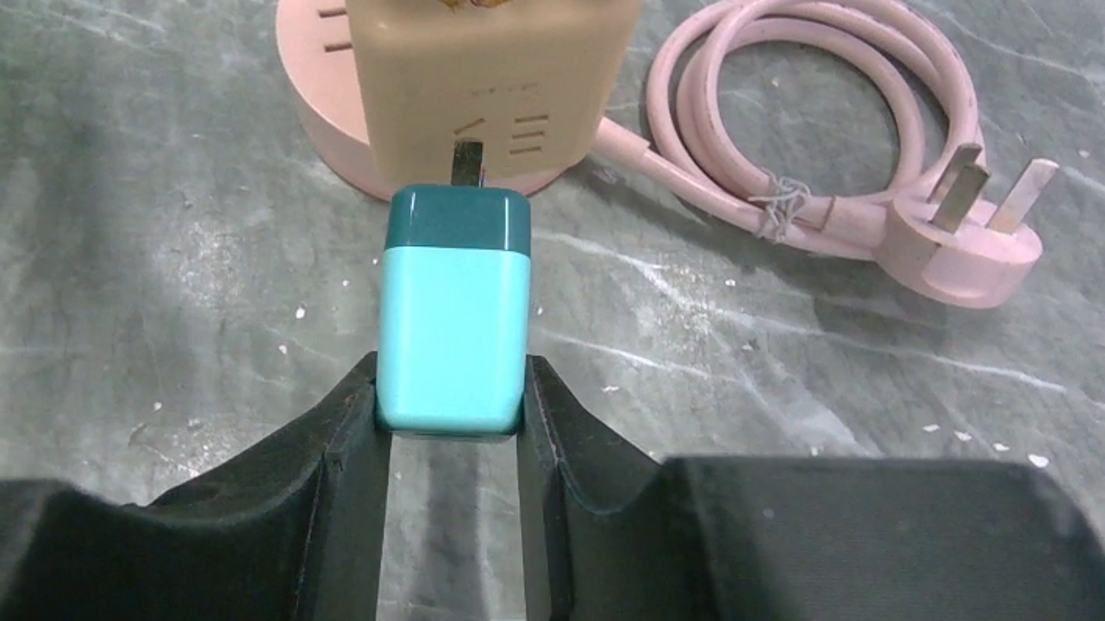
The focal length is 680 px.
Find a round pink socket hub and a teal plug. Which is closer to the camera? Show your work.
Round pink socket hub: at (316, 52), depth ≈ 19.1 cm
Teal plug: at (453, 317), depth ≈ 11.8 cm
Comparison: 11.8 < 19.1
Answer: teal plug
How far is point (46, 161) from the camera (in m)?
0.208
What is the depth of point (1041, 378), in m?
0.195
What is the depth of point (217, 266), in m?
0.197
